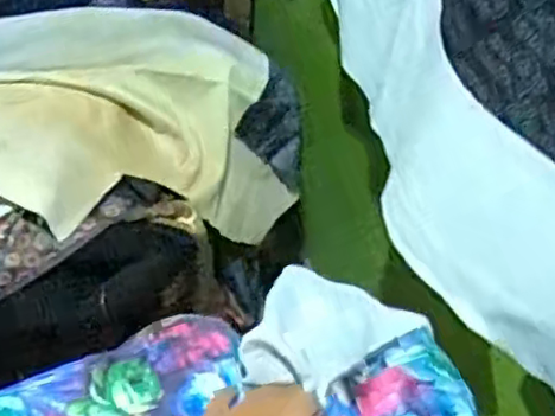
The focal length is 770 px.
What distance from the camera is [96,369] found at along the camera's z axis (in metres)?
0.614

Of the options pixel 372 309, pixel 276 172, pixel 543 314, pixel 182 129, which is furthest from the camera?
pixel 276 172

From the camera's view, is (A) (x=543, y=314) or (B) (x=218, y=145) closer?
(A) (x=543, y=314)

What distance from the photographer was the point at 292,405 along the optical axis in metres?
0.563

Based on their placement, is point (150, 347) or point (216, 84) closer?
point (150, 347)

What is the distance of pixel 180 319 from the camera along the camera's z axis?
67.2 centimetres

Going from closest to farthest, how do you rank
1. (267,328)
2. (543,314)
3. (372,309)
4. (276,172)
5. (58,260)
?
1. (267,328)
2. (372,309)
3. (543,314)
4. (58,260)
5. (276,172)

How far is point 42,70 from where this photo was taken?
2.899ft

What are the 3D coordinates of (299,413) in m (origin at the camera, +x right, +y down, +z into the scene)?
(0.015, 0.147, 0.557)

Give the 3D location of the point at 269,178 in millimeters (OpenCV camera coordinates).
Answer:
(-12, -43, 1118)

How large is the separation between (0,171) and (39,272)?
4.68 inches

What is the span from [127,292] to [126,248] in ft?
0.178

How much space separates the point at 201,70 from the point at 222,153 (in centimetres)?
10.7

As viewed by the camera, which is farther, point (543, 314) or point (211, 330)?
point (543, 314)

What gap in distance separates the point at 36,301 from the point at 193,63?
1.153 feet

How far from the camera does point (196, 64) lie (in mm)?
964

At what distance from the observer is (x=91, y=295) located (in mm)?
839

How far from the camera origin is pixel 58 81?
0.876 meters

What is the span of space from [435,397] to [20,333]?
0.488 meters

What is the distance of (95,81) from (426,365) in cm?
49.7

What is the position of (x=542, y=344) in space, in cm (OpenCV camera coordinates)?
(24.2, 12.5, 73.3)

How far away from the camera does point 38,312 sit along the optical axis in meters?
0.840

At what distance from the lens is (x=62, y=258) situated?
0.822 m
